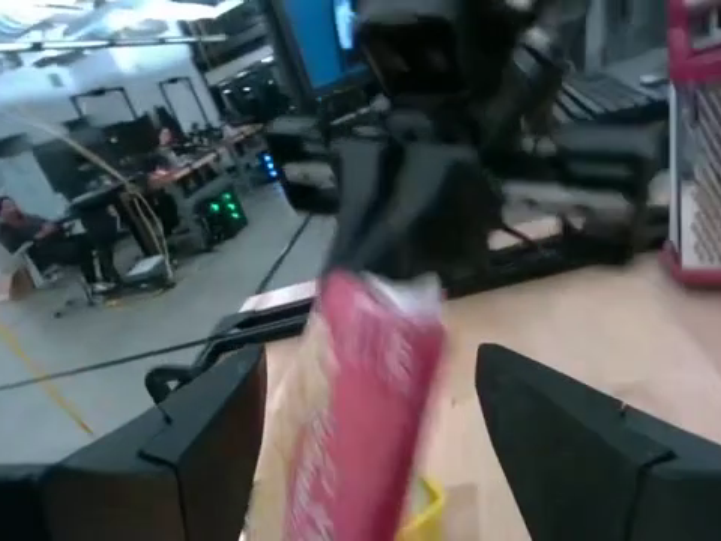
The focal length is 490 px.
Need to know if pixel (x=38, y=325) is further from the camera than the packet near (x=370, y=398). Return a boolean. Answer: True
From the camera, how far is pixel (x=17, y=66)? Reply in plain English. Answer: That's 4.60 meters.
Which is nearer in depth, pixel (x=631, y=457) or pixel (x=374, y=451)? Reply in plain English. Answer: Pixel (x=631, y=457), it seems.
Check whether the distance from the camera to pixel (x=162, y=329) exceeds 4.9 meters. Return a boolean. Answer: False
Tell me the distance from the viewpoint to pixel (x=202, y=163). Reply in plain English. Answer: That's 4.83 meters.
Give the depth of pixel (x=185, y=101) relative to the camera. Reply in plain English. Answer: I'd estimate 5.31 meters.
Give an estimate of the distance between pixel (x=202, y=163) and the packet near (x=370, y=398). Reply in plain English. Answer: Close to 5.10 meters.
